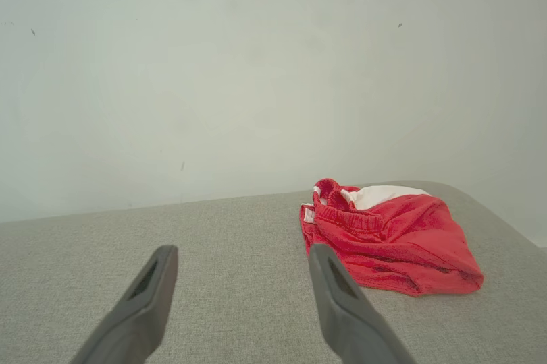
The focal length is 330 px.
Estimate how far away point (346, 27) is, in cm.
50.3
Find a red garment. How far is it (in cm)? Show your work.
Pixel: (397, 240)
Edge pixels: (301, 226), (470, 253)
Size in pixels = sqrt((470 - 301)^2 + (253 - 226)^2) = 171 px
True size ≈ 16.2 cm
Depth = focal length * true size / size in pixels = 330 * 16.2 / 171 = 31.3 cm
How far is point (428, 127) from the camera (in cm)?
58.8
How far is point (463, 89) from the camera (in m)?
0.557
